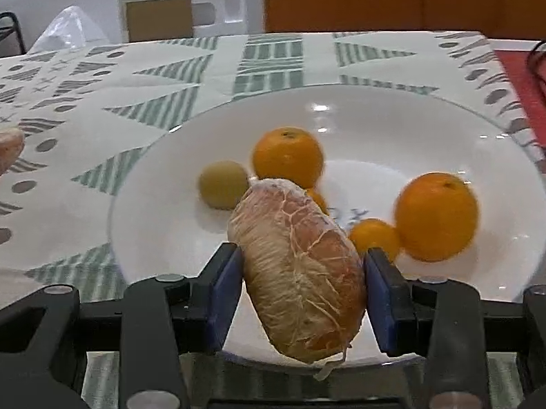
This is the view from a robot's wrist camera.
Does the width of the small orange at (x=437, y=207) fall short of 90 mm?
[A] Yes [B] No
[A] Yes
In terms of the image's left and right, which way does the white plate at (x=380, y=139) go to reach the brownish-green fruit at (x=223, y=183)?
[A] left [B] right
[A] left
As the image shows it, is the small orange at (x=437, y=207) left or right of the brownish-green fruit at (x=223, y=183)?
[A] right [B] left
[A] right
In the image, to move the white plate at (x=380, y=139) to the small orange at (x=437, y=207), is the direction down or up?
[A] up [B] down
[B] down
